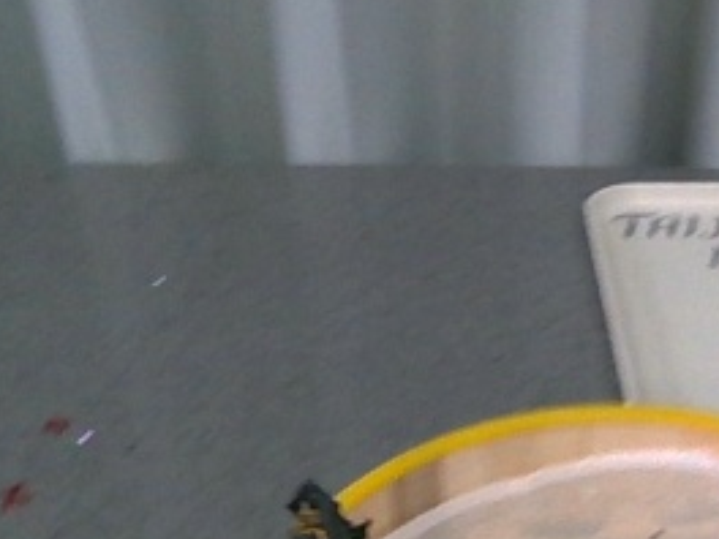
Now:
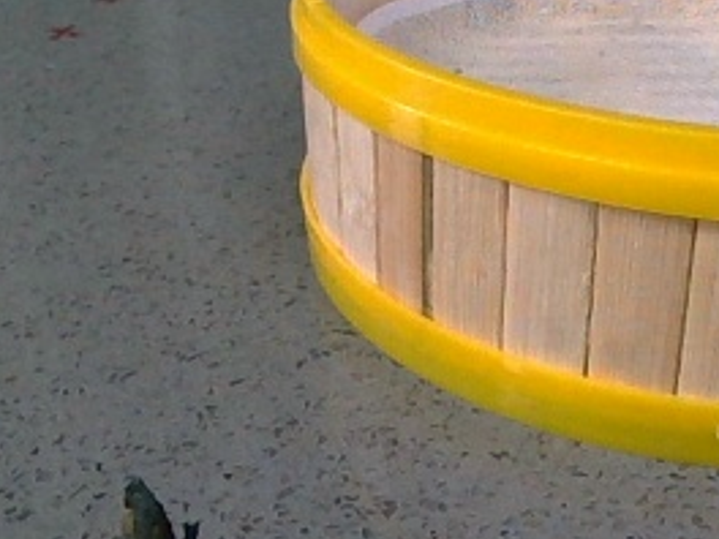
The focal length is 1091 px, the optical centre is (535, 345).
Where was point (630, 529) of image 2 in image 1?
out of view
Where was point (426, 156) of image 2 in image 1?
out of view
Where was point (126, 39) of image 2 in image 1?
[74, 508]
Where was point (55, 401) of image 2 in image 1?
out of view
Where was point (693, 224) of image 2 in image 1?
out of view
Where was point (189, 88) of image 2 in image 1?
out of view
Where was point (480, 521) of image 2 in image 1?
out of view
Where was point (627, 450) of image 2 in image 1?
out of view
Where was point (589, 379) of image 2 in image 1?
out of view
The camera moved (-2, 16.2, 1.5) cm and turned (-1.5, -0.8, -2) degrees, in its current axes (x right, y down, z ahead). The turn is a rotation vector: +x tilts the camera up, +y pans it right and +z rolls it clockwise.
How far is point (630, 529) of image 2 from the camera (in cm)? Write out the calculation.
Same point in image 1: out of view, so can't triangulate
Depth by eye ≈ 19.4 cm
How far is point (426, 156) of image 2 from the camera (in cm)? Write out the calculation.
Same point in image 1: out of view, so can't triangulate
Depth by eye ≈ 20.1 cm
